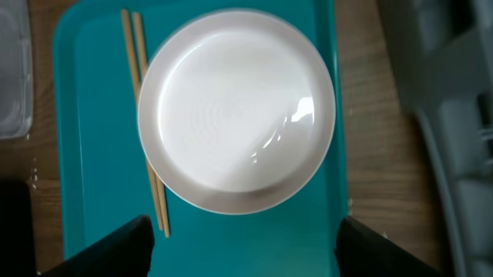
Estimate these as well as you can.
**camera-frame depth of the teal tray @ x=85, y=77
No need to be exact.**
0.29 metres.

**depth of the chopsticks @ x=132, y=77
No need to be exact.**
0.27 metres.

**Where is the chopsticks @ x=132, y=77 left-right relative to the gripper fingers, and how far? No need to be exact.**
0.12 metres to the left.

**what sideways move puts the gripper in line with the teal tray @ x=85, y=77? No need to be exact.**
0.19 metres to the left.

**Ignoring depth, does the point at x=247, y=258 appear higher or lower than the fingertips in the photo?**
Lower.

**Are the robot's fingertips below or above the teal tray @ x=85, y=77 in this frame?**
Below.

